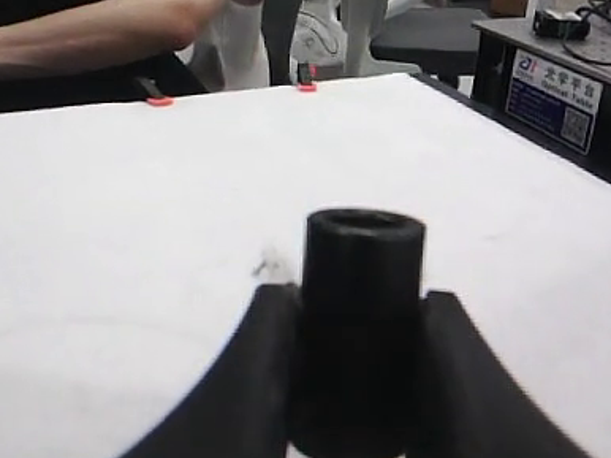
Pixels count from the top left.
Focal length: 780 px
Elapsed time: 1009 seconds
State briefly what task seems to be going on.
A gripper is holding a black cylindrical part over a white table.
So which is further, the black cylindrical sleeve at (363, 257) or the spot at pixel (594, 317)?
spot at pixel (594, 317)
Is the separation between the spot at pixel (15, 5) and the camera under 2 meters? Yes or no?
yes
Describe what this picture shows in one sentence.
A black cylindrical object with an open top is held between two dark gripper fingers above a white-covered table, with a person's arm, a chair and a labelled optical table in the background.
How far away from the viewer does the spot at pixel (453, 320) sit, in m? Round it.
0.11
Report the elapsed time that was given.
1009 seconds
